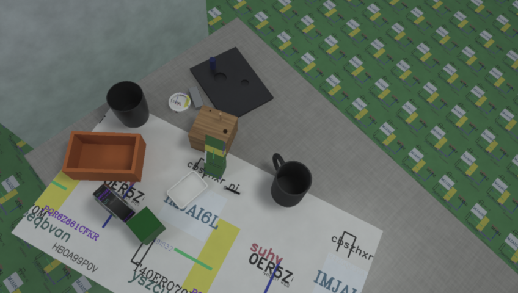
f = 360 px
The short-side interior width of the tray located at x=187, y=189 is 4.6 centimetres.
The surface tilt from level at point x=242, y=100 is 0 degrees.
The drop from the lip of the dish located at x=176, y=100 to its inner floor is 0.7 centimetres.
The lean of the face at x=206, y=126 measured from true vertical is 90 degrees.
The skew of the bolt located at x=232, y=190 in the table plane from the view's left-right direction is 22 degrees.
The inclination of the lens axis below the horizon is 67 degrees.
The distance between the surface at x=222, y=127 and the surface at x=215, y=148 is 7.4 centimetres.
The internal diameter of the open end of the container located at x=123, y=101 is 7.2 centimetres.
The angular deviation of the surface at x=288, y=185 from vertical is 90 degrees.
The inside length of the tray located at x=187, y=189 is 7.1 centimetres.
